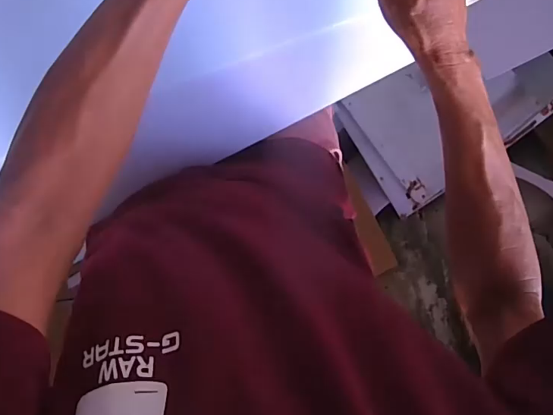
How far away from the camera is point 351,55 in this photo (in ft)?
1.607

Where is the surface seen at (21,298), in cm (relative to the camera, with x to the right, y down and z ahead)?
(-13.7, 5.4, 22.5)

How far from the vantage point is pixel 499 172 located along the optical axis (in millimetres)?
352

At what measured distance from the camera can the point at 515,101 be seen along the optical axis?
1.073 meters

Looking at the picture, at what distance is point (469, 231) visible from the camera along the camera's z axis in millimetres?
368

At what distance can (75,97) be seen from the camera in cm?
25.1

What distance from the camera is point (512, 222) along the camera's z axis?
13.96 inches

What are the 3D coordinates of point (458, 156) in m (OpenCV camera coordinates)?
(0.149, -0.038, 0.359)

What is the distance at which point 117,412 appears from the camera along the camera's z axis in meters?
0.202

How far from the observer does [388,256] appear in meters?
1.111

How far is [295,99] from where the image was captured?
0.500 meters
